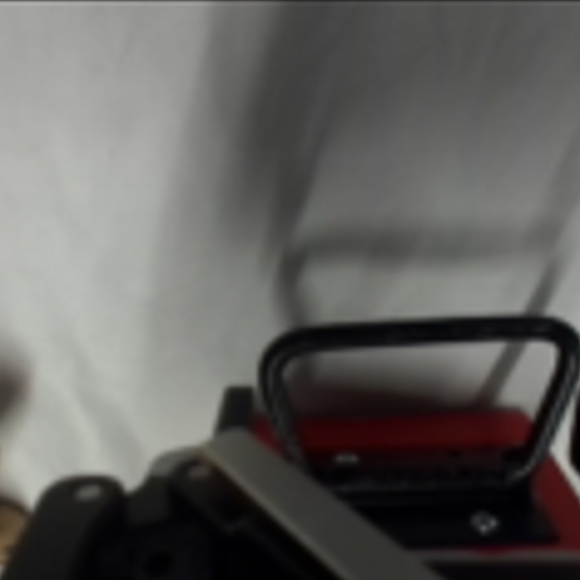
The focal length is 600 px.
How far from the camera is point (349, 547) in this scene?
0.266 ft

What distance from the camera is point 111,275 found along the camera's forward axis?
0.206 metres

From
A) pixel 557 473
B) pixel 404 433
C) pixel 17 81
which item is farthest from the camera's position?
pixel 404 433

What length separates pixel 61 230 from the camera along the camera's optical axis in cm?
19.8

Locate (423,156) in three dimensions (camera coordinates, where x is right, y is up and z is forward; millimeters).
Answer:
(42, 42, 192)

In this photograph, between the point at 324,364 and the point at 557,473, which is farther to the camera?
the point at 324,364

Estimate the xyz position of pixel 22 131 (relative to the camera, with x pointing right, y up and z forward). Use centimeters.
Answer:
(-8.0, 4.7, 18.3)

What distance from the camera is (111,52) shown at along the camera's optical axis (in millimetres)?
174

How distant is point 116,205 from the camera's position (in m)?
0.195

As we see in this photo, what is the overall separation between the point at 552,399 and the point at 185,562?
13.5 centimetres

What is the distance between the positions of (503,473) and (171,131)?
14.9cm

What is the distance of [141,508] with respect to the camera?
0.104 metres

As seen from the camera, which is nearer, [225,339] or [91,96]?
[91,96]

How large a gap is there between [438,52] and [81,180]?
0.376 ft

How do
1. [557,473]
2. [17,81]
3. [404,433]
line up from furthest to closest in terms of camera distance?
[404,433], [557,473], [17,81]

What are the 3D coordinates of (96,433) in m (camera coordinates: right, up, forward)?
(-0.078, -0.058, 0.239)

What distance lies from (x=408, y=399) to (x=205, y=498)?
15.0cm

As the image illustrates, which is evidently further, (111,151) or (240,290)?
(240,290)

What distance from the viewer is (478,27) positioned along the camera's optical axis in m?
0.175

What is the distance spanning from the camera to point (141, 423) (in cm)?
23.7

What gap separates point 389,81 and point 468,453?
0.411 ft

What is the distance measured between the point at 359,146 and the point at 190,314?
0.271 feet

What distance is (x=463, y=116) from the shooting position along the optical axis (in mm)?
187
